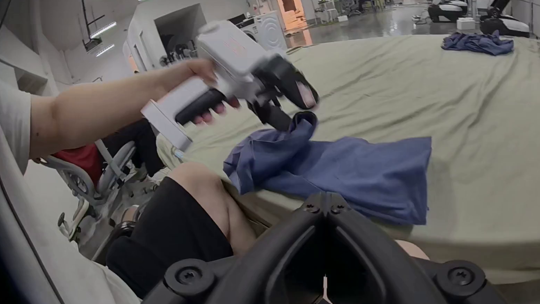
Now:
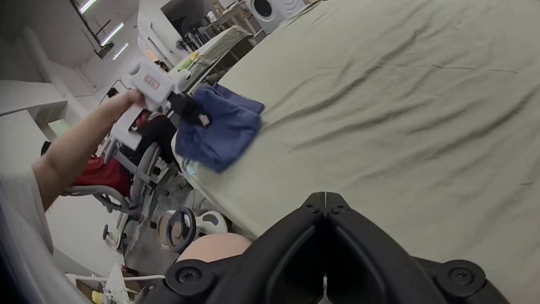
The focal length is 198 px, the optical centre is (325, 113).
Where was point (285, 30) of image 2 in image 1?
hidden
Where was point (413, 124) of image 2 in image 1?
[343, 123]
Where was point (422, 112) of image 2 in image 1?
[350, 117]
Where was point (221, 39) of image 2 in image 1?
hidden
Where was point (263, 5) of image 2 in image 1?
hidden
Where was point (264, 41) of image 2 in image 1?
hidden
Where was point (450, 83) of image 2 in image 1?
[372, 104]
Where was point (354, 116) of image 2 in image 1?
hidden
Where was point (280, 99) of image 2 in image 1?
hidden
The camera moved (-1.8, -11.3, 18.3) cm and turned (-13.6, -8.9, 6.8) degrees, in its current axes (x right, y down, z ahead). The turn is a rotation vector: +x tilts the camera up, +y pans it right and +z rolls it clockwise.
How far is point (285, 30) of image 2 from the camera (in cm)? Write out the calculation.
Same point in image 1: hidden, so can't triangulate
Depth by eye ≈ 96.1 cm
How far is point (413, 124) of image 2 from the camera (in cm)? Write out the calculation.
Same point in image 1: (343, 123)
Lens distortion: too large to triangulate
Depth by eye ≈ 27.2 cm
